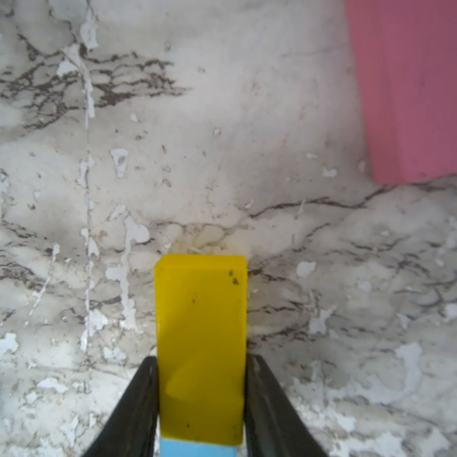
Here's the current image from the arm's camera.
three-part gripper move to the yellow block located at (200,284) (cm; use signs: + is left and up and forward): (-0.1, 3.7, 0.1)
three-part gripper move to the pink block located at (432,50) (cm; use signs: + is left and up and forward): (-5.9, 9.6, 1.4)
